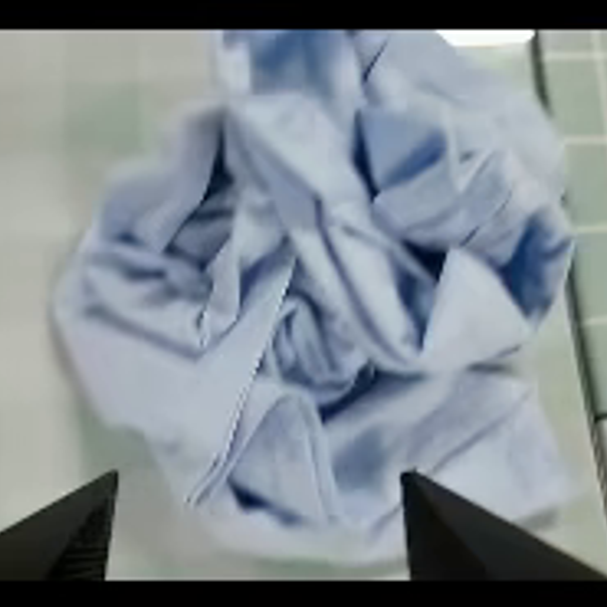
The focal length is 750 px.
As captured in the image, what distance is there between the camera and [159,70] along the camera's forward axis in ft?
1.379

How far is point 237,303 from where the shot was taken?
38.1cm

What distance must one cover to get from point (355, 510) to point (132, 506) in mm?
111

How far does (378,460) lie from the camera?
38.6 cm

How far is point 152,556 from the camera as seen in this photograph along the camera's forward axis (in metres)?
0.355

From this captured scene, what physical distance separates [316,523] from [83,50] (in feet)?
0.929

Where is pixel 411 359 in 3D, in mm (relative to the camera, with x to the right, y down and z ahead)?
(55, 28, 384)

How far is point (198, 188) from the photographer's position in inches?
15.69

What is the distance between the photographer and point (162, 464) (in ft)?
1.198

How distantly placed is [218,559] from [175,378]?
91 millimetres

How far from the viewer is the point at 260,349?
14.93 inches

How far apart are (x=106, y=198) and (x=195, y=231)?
5.0 cm

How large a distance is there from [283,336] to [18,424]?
0.140 meters

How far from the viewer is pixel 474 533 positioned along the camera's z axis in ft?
0.503

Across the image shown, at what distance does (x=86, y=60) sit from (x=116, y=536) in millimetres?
256

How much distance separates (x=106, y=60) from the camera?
0.417m

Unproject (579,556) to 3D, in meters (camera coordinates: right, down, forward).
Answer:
(0.141, 0.130, 0.391)

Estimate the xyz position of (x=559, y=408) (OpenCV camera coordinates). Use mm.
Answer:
(136, 56, 410)
